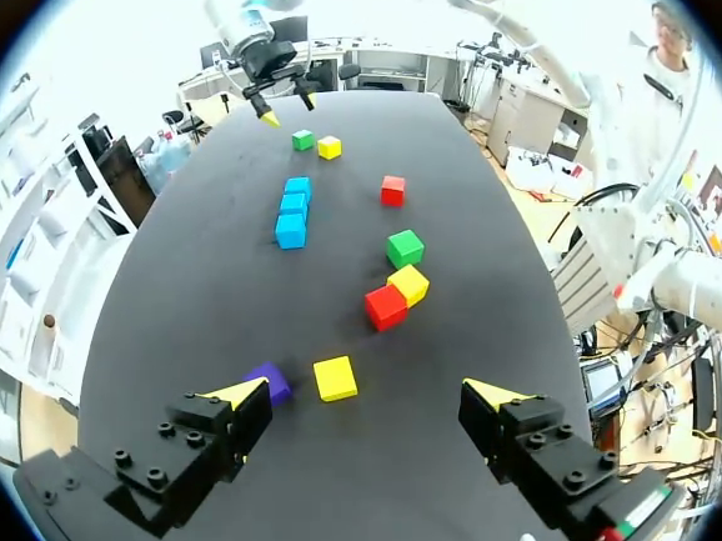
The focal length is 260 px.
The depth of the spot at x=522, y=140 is 158.6 cm.
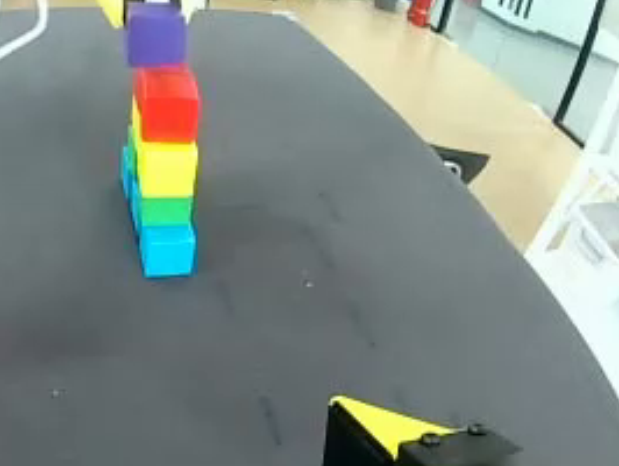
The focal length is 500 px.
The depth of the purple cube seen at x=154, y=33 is 23.3 cm.
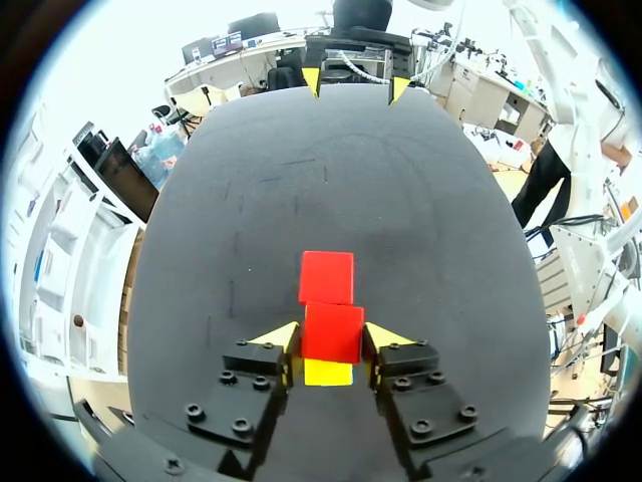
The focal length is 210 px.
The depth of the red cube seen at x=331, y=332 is 10.3 cm.
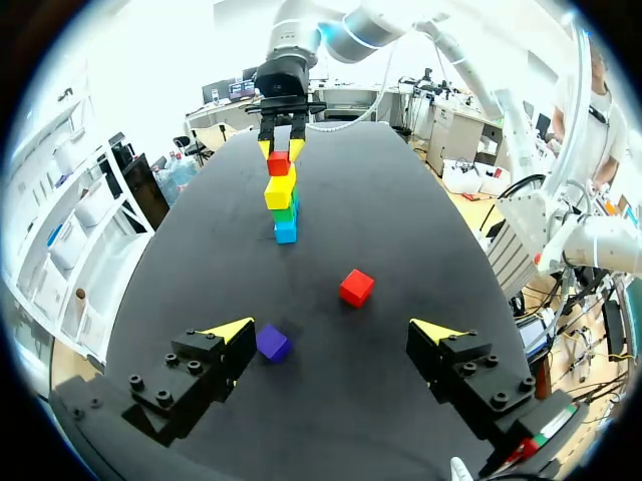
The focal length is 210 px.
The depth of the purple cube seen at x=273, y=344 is 20.3 cm.
